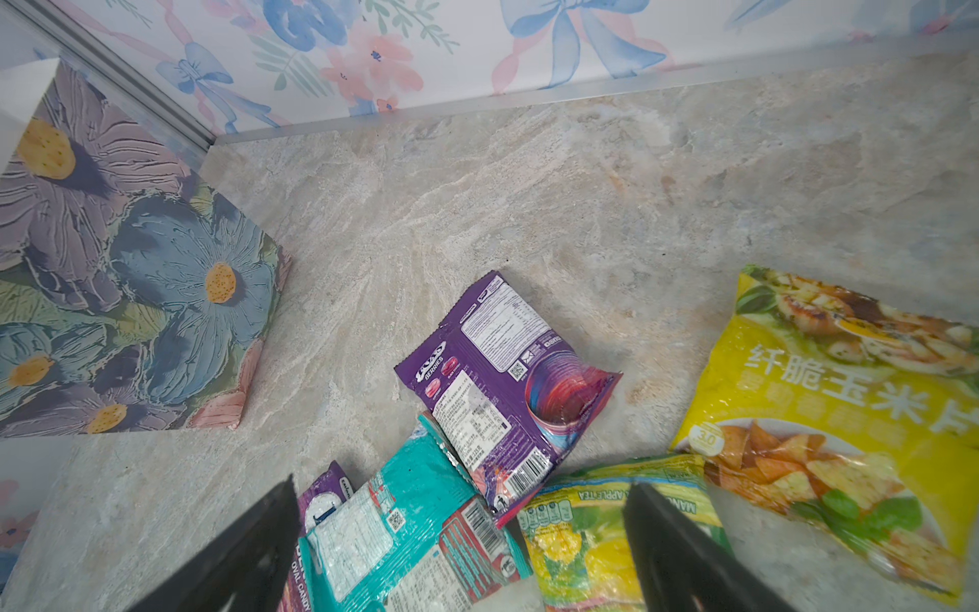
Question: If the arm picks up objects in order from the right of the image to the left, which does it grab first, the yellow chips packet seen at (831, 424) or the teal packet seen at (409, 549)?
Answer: the yellow chips packet

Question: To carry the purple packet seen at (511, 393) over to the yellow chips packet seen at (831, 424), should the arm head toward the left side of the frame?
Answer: no

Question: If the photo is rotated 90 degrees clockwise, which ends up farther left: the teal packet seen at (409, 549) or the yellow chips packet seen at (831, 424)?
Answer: the teal packet

